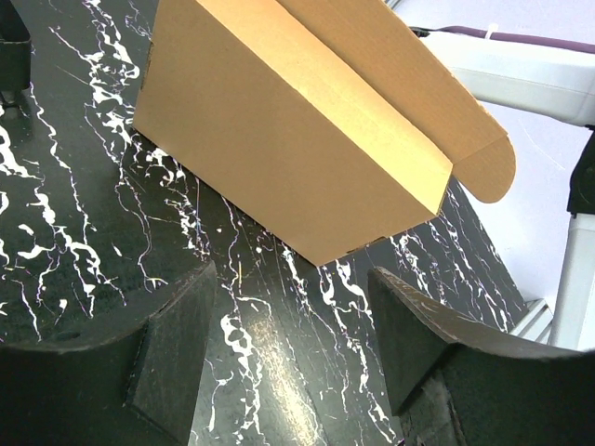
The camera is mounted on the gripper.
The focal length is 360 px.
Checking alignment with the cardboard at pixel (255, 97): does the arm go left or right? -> Left.
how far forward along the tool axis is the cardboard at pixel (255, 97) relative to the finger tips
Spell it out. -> Eighteen centimetres.
